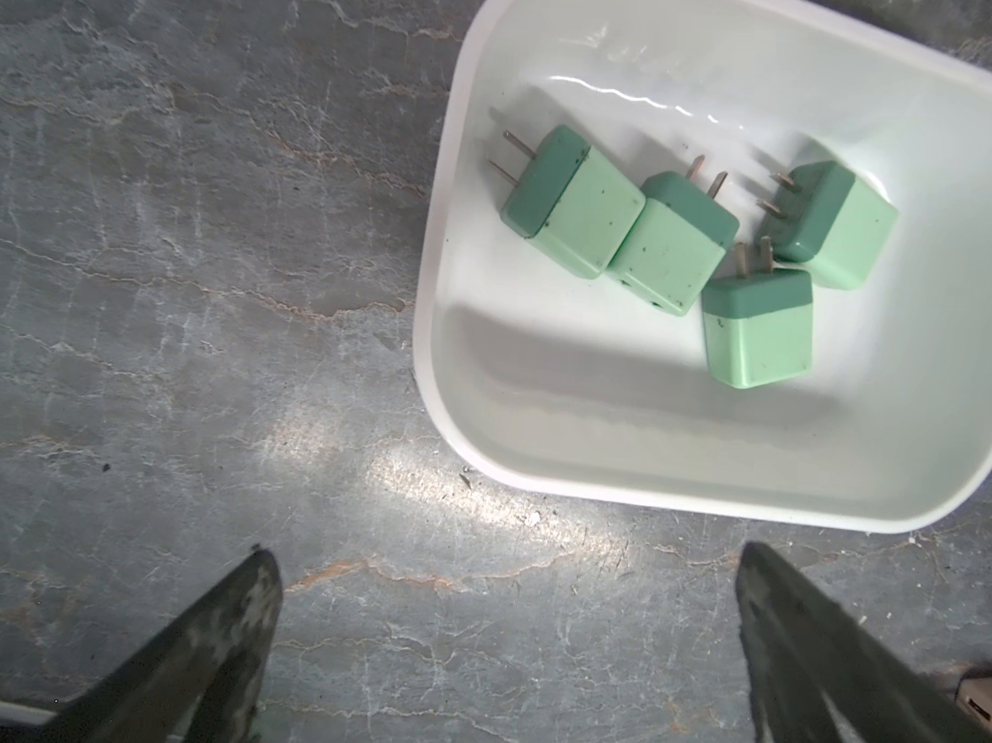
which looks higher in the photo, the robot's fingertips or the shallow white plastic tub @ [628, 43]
the shallow white plastic tub @ [628, 43]
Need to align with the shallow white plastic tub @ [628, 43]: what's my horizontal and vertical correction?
right by 4.9 centimeters, then up by 10.4 centimeters
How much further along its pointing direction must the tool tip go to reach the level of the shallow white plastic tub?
13.8 centimeters
